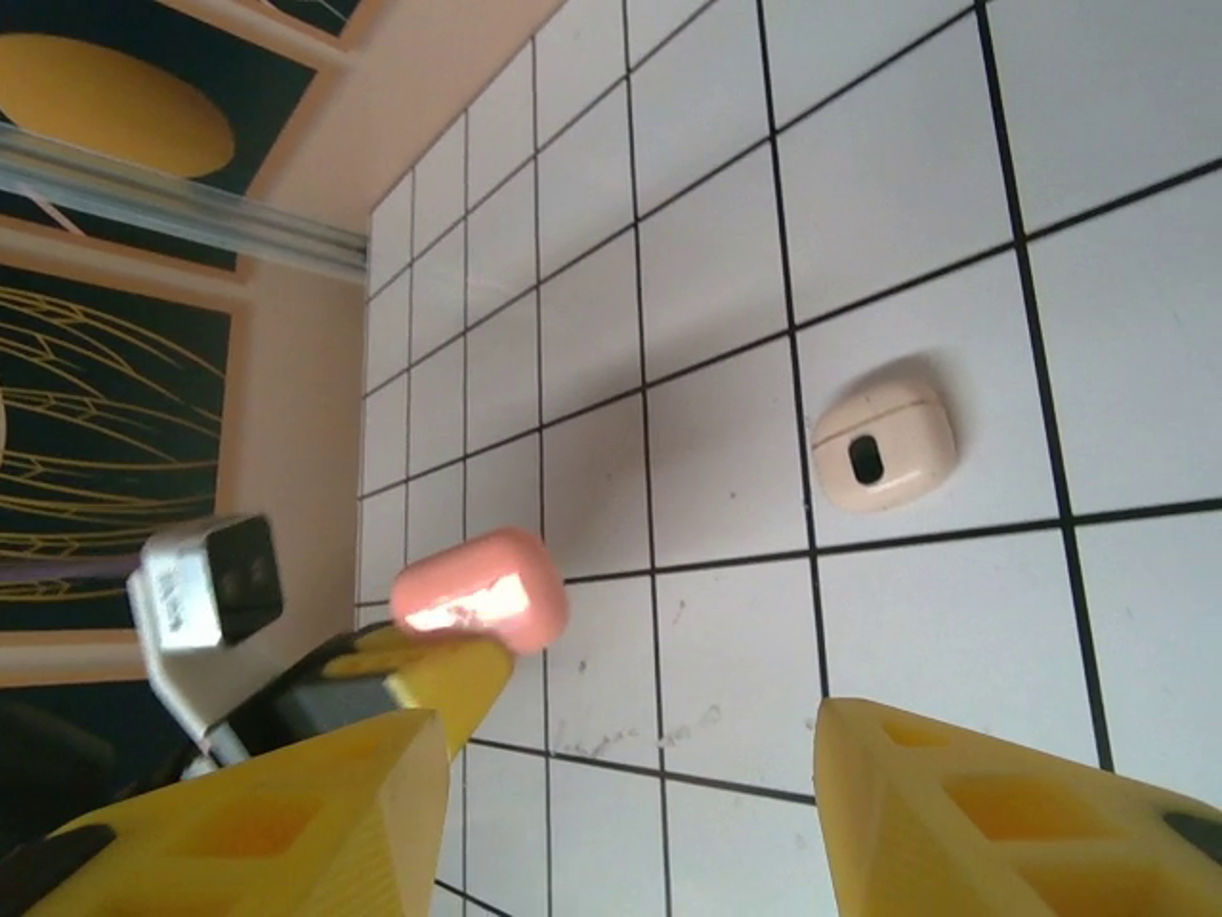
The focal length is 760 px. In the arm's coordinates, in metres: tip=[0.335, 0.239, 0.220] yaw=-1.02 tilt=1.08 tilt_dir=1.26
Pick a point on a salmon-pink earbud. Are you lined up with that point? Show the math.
Salmon-pink earbud: pixel (493, 583)
Spot straight below the gripper: (1174, 691)
Error right in the image ~ -0.144 m
Error up in the image ~ 0.038 m
Image right, in the arm's axes = (cos(yaw), sin(yaw)) = (cos(-1.02), sin(-1.02)) = (0.523, -0.852)
Image up, in the arm's axes = (-sin(yaw), cos(yaw)) = (0.852, 0.523)
Move = error right * image right + error up * image up = -0.144 * (0.523, -0.852) + 0.038 * (0.852, 0.523) = (-0.043, 0.143) m
Target = tip + move = (0.335, 0.239) + (-0.043, 0.143) = (0.292, 0.382) m
Distance to move = sqrt((-0.043)**2 + 0.143**2) = 0.149 m
Lined up (within 0.02 m)? 0.149 >= 0.02, so no
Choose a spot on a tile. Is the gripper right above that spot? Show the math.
Tile: pixel (892, 172)
Spot straight below the gripper: (1174, 691)
Error right in the image ~ -0.058 m
Error up in the image ~ 0.204 m
Image right, in the arm's axes = (cos(yaw), sin(yaw)) = (cos(-1.02), sin(-1.02)) = (0.523, -0.852)
Image up, in the arm's axes = (-sin(yaw), cos(yaw)) = (0.852, 0.523)
Move = error right * image right + error up * image up = -0.058 * (0.523, -0.852) + 0.204 * (0.852, 0.523) = (0.143, 0.156) m
Target = tip + move = (0.335, 0.239) + (0.143, 0.156) = (0.478, 0.395) m
Distance to move = sqrt(0.143**2 + 0.156**2) = 0.212 m
Lined up (within 0.02 m)? 0.212 >= 0.02, so no
